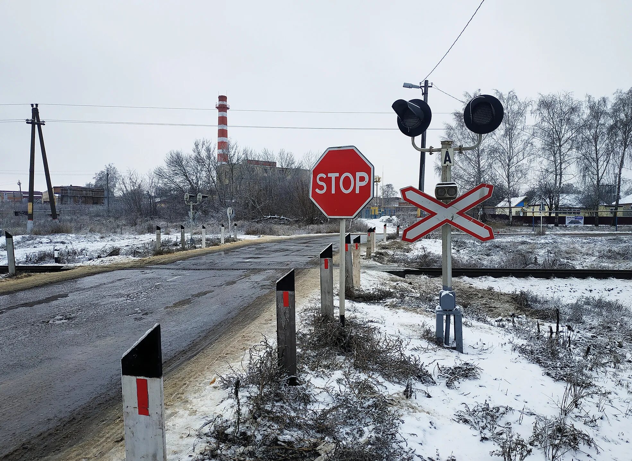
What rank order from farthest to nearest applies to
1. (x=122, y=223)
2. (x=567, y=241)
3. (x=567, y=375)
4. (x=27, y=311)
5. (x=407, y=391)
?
(x=122, y=223), (x=567, y=241), (x=27, y=311), (x=567, y=375), (x=407, y=391)

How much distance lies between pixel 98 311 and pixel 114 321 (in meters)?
0.85

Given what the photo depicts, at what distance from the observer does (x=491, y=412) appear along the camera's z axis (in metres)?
3.22

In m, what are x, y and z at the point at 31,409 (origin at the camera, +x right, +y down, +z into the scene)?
(-2.37, 1.49, 3.13)

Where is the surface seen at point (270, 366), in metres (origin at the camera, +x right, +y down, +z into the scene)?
(-0.40, 1.20, 3.31)

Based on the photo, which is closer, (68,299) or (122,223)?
(68,299)

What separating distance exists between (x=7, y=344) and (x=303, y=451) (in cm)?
432

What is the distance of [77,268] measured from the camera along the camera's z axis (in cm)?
1070

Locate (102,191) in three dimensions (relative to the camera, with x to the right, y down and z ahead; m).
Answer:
(-39.82, -7.37, 70.31)

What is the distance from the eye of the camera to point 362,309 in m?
5.98

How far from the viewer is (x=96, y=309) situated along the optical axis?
6.35 metres

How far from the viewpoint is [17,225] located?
99.3 ft

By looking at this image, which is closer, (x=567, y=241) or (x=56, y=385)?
(x=56, y=385)

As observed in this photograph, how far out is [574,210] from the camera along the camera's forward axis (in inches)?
1610

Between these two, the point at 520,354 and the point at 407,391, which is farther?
the point at 520,354

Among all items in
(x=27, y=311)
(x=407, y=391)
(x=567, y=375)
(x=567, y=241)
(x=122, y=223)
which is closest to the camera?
(x=407, y=391)

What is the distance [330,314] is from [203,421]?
2065mm

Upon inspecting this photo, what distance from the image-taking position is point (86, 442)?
8.84 ft

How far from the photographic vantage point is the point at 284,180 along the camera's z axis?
49.9 meters

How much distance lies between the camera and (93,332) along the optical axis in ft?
17.0

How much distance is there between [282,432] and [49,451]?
1600mm

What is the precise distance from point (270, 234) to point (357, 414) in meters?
27.5

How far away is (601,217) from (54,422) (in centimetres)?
4099
